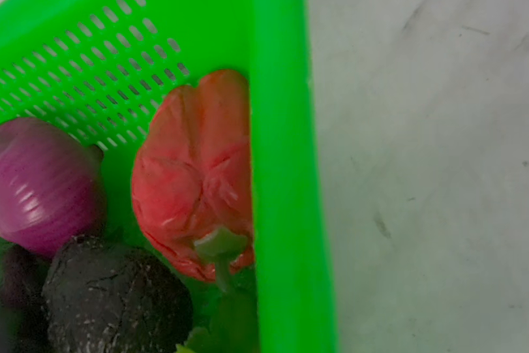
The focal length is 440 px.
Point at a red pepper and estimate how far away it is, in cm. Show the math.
Position in the image: (193, 160)
Edge pixels: (188, 85), (195, 278)
Size in pixels = sqrt((195 - 188)^2 + (278 - 85)^2) = 193 px
Physical size: about 7.7 cm
Depth = focal length * physical size / size in pixels = 440 * 7.7 / 193 = 17.6 cm
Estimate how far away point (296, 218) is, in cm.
9.4
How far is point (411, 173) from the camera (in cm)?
17.5
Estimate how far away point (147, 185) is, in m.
0.17
